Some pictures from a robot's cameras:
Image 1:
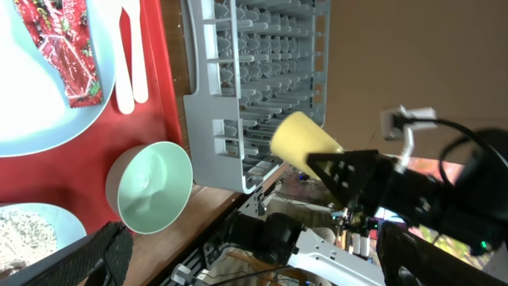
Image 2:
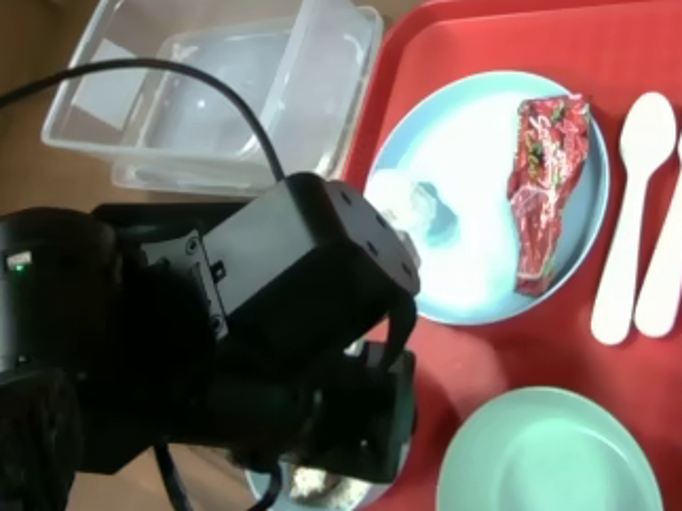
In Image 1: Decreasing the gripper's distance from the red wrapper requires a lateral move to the left.
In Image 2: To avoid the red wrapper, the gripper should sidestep left.
